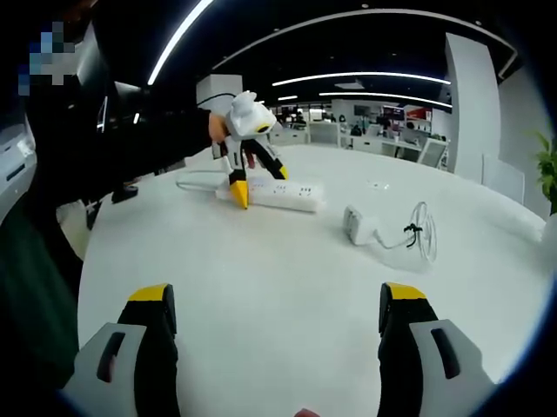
is point column 158, row 229 further away than 20 inches from cam
Reply YES or NO.
NO.
is point column 419, row 302 further away than 6 inches from cam
Reply YES or NO.
NO.
is point column 361, row 300 further away than 2 inches from cam
Reply YES or NO.
YES.
is point column 171, row 67 further away than 270 inches from cam
Reply YES or NO.
NO.
